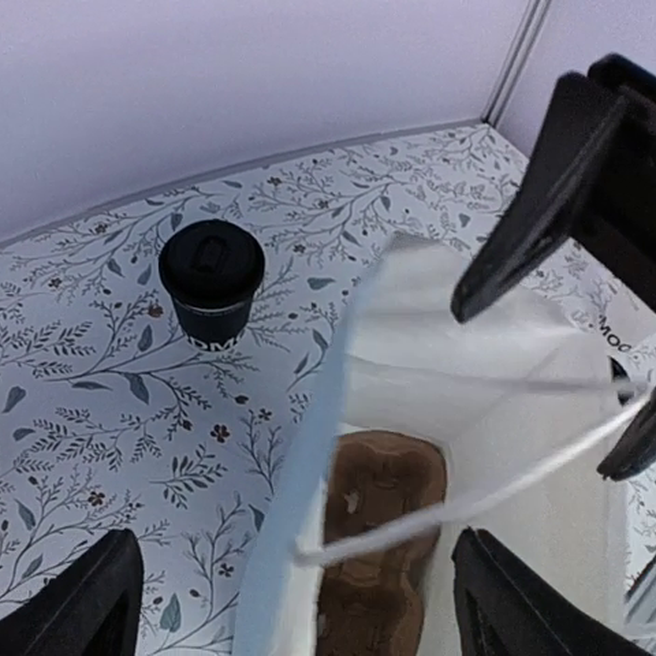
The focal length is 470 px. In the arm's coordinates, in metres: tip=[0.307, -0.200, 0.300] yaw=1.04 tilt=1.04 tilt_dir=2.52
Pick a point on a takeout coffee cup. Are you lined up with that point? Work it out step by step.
Takeout coffee cup: pixel (211, 263)
Spot straight below the gripper: (240, 585)
Offset right in the image: about -0.042 m
Offset up in the image: about 0.236 m
Image right, in the arm's axes = (cos(yaw), sin(yaw)) = (cos(1.04), sin(1.04)) = (0.506, 0.862)
Image up, in the arm's axes = (-sin(yaw), cos(yaw)) = (-0.862, 0.506)
Move = offset right * image right + offset up * image up = -0.042 * (0.506, 0.862) + 0.236 * (-0.862, 0.506) = (-0.225, 0.083) m
New position = tip + move = (0.307, -0.200) + (-0.225, 0.083) = (0.082, -0.117) m
Distance to move = sqrt((-0.225)^2 + 0.083^2) = 0.240 m
Lined up (within 0.02 m)? 0.240 >= 0.02, so no
